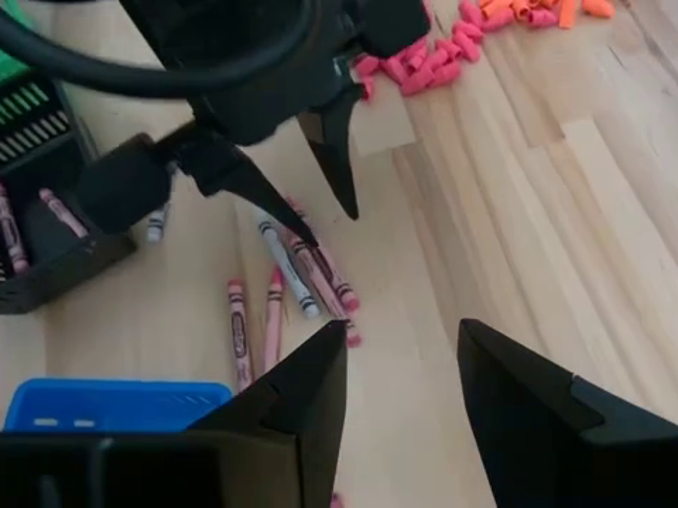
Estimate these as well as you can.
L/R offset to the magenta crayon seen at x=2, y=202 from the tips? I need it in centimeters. The lateral offset of the magenta crayon seen at x=2, y=202 from the gripper fingertips is 27.4 cm to the left.
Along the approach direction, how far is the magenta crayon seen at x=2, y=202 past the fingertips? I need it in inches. Depth-wise, along the approach, the magenta crayon seen at x=2, y=202 lies in front of the fingers by 9.0 in.
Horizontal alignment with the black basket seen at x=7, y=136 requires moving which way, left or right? The black basket seen at x=7, y=136 is positioned to the gripper's left.
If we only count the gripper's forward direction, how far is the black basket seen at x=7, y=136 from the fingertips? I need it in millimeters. The approach depth from the fingertips to the black basket seen at x=7, y=136 is about 248 mm.
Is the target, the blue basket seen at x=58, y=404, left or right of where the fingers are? To reach the blue basket seen at x=58, y=404, the hand has to go left.
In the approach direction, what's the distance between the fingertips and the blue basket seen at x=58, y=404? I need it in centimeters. Measured along the approach axis, the fingertips are short of the blue basket seen at x=58, y=404 by 9.8 cm.
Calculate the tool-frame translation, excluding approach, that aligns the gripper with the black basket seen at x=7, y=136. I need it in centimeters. To line the gripper up with the black basket seen at x=7, y=136 in its own frame, it should move 27.2 cm to the left and 2.2 cm up.
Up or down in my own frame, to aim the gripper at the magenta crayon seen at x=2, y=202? In gripper coordinates, the vertical direction toward the magenta crayon seen at x=2, y=202 is down.
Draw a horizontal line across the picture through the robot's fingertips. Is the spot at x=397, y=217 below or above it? In the picture, the spot at x=397, y=217 is above the robot's fingertips.
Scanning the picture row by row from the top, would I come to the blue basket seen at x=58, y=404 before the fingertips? No.
